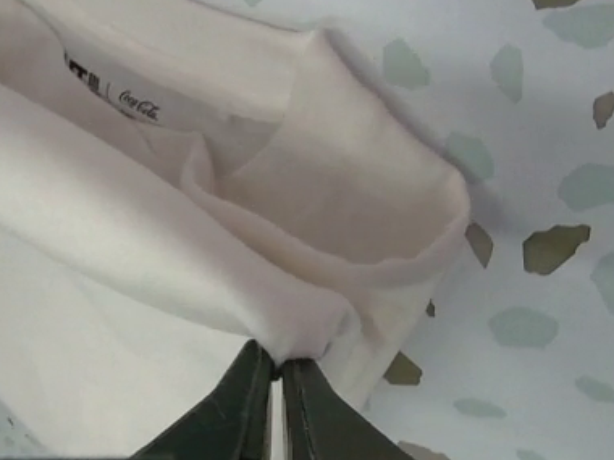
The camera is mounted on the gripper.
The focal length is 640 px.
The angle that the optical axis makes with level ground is 52°.
